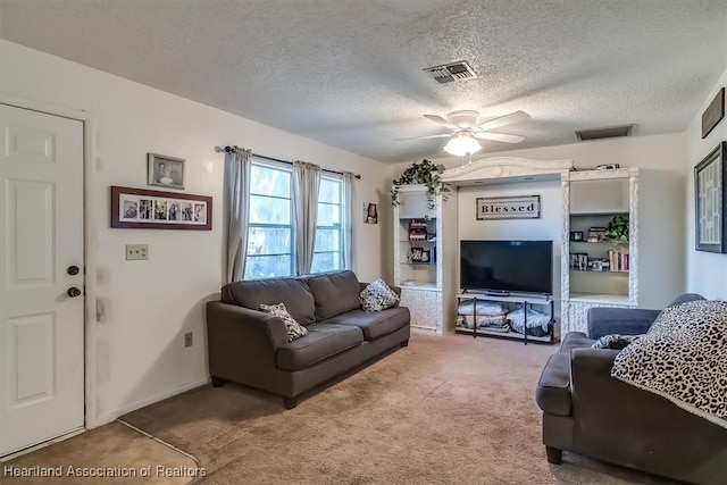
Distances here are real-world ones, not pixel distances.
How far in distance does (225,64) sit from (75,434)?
2604 millimetres

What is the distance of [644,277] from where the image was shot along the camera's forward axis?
14.8 ft

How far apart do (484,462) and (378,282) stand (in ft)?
8.69

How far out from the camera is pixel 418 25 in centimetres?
215

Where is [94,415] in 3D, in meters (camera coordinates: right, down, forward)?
(-1.82, 1.17, 2.73)

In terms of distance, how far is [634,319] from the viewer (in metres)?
3.14

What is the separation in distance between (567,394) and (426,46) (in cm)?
212

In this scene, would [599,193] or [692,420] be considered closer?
[692,420]

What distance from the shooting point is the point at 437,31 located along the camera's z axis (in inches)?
87.1

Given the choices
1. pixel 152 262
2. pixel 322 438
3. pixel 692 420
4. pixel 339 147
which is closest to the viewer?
pixel 692 420

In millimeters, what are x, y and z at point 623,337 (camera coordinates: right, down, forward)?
(1460, 537, 2273)

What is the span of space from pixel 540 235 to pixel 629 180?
1187 mm

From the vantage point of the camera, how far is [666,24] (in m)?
2.13

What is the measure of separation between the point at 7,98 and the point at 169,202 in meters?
1.14

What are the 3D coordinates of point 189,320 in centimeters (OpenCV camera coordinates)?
(-146, 66, 339)

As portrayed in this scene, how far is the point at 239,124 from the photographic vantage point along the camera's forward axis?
382 centimetres

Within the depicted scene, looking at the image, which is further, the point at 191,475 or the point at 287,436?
the point at 287,436

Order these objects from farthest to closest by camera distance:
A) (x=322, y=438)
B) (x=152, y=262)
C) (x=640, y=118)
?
1. (x=640, y=118)
2. (x=152, y=262)
3. (x=322, y=438)

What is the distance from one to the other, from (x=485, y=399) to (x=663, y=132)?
3.50m

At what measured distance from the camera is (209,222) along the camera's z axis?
3.53 m

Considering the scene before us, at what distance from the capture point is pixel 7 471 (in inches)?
86.2

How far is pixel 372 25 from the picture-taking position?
2156 mm

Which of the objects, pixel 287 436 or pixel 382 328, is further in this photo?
pixel 382 328
